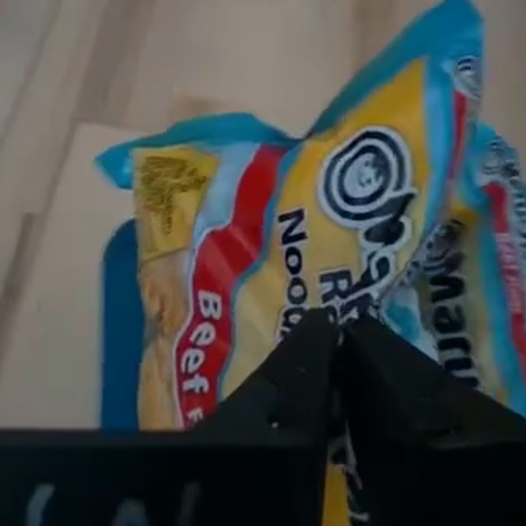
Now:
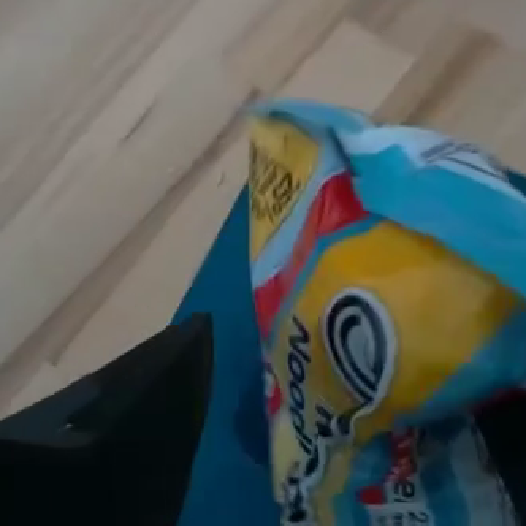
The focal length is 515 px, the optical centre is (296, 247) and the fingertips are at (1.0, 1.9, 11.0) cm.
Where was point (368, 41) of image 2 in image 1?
[111, 134]
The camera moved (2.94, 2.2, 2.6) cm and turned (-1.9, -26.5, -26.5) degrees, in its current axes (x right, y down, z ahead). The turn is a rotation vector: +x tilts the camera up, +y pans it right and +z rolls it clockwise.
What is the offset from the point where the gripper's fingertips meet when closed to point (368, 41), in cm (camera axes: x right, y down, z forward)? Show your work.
Same point in image 1: (111, 134)
Lens distortion: small
Corrected for the turn = (111, 134) rotated by (1.9, 26.5, 26.5) degrees = (420, 105)
Parallax in y = 105 - 41 = 64 px
Pixels from centre = 105 - 247 = -142 px
Depth = (focal length * move down - pixels from centre * move ahead) / parallax = (515 * 2.2 - (-142) * 2.6) / 64 = (1133 - (-369.2)) / 64 = 1502.2 / 64 = 23.5 cm
Right of the camera = (x - centre x) * depth / focal length = (368 - 296) * 23.5 / 515 = 3.3 cm
Down from the camera = (y - centre y) * depth / focal length = (41 - 247) * 23.5 / 515 = -9.4 cm
From the fingertips = (right, down, depth) - fingertips = (3.3, -9.4, 23.5) - (1.0, 1.9, 11.0) = (2.3, -11.3, 12.5) cm
Would the fingertips close on that exact spot? no
